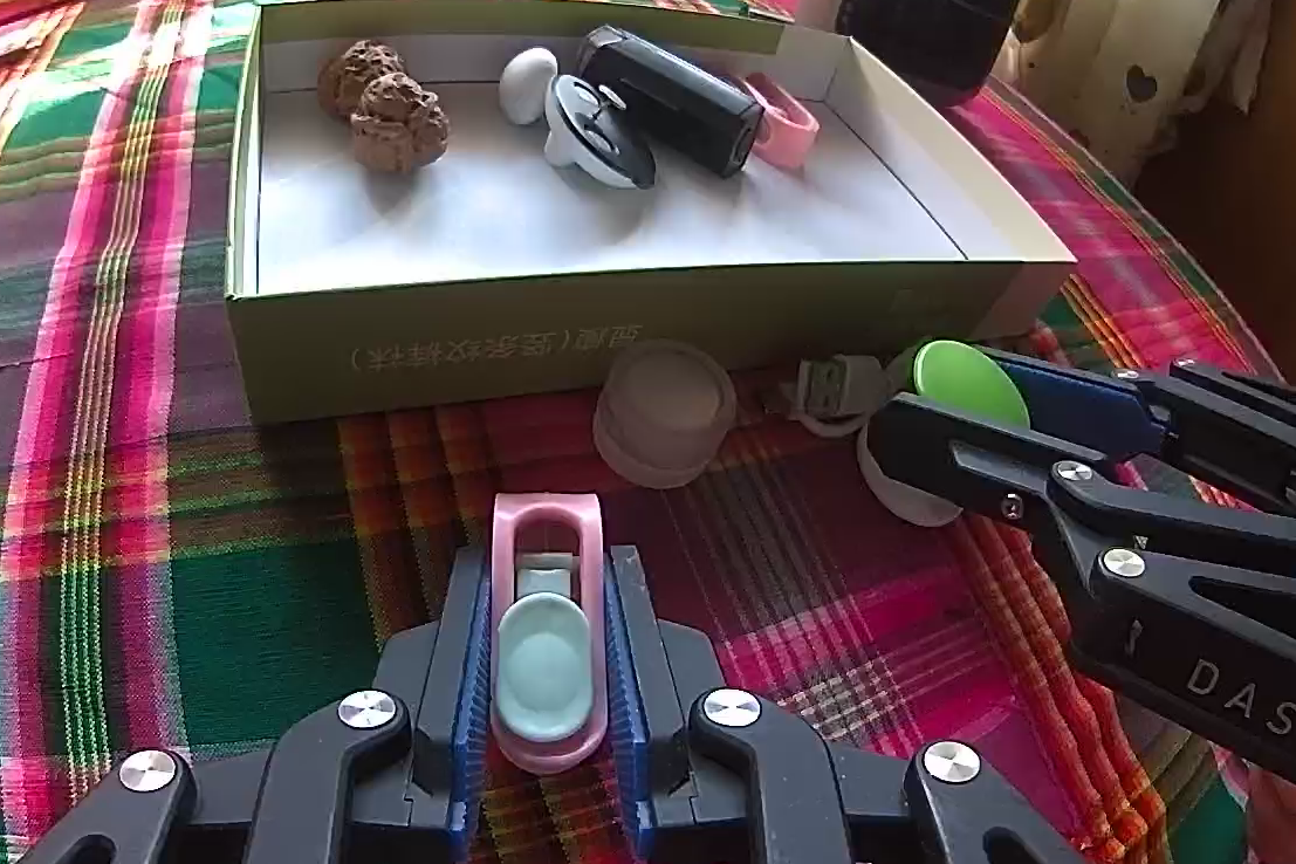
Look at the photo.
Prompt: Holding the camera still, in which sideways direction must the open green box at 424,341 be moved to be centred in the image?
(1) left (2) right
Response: (2) right

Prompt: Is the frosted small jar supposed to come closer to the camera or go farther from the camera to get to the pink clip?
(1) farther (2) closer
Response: (1) farther

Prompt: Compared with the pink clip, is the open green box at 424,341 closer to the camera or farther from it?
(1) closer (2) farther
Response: (1) closer

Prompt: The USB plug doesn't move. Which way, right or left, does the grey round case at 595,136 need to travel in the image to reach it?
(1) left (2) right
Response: (2) right

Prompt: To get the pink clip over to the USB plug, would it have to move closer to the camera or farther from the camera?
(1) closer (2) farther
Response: (1) closer

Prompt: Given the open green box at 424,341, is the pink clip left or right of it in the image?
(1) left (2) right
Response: (2) right

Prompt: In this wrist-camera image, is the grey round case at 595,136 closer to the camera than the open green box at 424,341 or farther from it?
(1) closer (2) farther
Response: (2) farther

